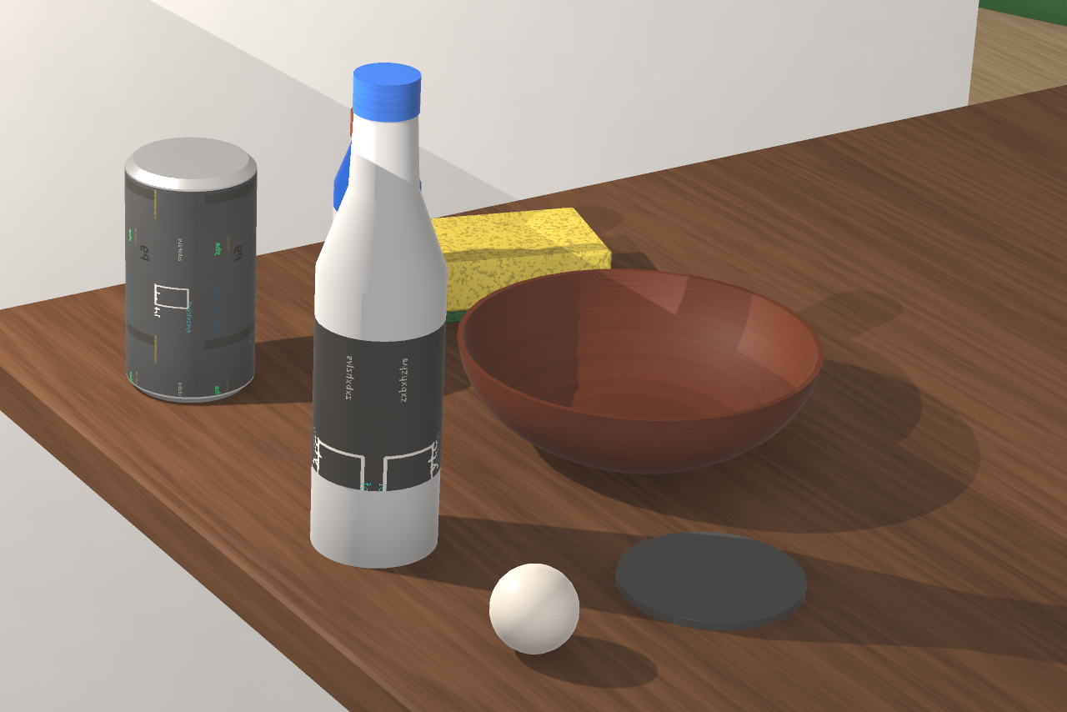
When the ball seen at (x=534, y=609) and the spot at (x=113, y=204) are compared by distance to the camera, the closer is the ball seen at (x=534, y=609).
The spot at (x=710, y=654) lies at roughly 145 centimeters from the camera.
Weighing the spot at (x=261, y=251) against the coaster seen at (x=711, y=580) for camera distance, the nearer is the coaster seen at (x=711, y=580).
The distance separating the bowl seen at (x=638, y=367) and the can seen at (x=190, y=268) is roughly 24 centimeters.
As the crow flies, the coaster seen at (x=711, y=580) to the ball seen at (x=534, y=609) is 12 centimeters.
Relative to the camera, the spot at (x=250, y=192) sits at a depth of 163 centimeters.
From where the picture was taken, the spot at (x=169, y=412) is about 165 centimeters away.
